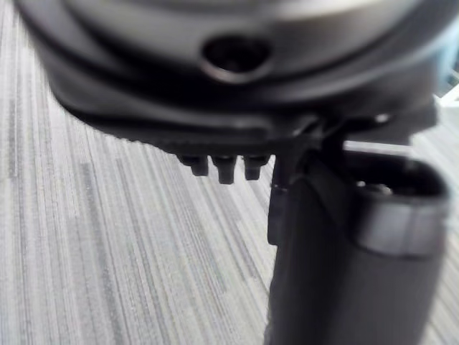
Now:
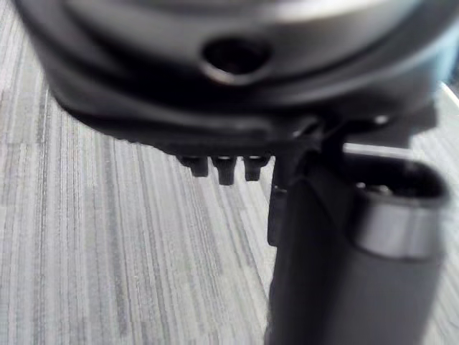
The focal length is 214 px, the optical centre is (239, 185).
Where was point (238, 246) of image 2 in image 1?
[238, 258]
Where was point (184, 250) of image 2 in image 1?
[182, 271]
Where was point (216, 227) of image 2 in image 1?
[213, 241]
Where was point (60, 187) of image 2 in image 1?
[40, 222]
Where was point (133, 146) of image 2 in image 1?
[115, 169]
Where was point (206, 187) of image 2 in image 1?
[198, 201]
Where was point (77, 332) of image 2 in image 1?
out of view
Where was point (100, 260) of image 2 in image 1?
[91, 296]
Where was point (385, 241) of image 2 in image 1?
moved
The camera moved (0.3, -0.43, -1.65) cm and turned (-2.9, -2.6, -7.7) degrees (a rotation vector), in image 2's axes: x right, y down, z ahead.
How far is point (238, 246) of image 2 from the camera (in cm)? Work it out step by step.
Match in image 1: (238, 258)
Lens distortion: small
With the camera's turn undone = (238, 258) rotated by (2.9, 2.6, 7.7) degrees = (239, 246)
Parallax in x = 239 - 238 = 1 px, too small to triangulate
Estimated depth ~ 55.0 cm
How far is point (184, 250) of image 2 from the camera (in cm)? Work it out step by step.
Match in image 1: (182, 271)
Lens distortion: small
With the camera's turn undone = (182, 271) rotated by (2.9, 2.6, 7.7) degrees = (183, 250)
Parallax in x = 183 - 184 = -1 px, too small to triangulate
Estimated depth ~ 50.0 cm
